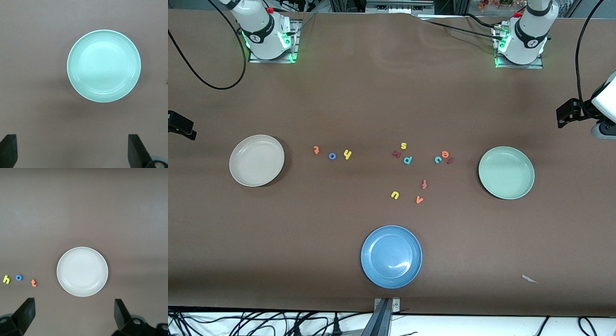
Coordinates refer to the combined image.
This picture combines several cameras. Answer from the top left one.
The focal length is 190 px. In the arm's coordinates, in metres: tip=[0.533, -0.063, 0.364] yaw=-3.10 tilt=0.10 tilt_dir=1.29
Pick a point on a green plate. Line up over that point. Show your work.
Green plate: at (103, 66)
Going straight down, the gripper lands at: (85, 65)
Gap right in the picture ~ 0.049 m
Gap up in the picture ~ -0.003 m
Picture right, in the arm's axes = (cos(yaw), sin(yaw)) = (cos(-3.10), sin(-3.10)) = (-0.999, -0.042)
Picture up, in the arm's axes = (-sin(yaw), cos(yaw)) = (0.042, -0.999)
Move = gap right * picture right + gap up * picture up = 0.049 * (-0.999, -0.042) + (-0.003) * (0.042, -0.999) = (-0.049, 0.001) m
Target = tip + move = (0.533, -0.063) + (-0.049, 0.001) = (0.484, -0.062) m
Length of the move = sqrt((-0.049)**2 + 0.001**2) = 0.049 m
Lined up before moving (within 0.02 m)? 0.049 >= 0.02, so no
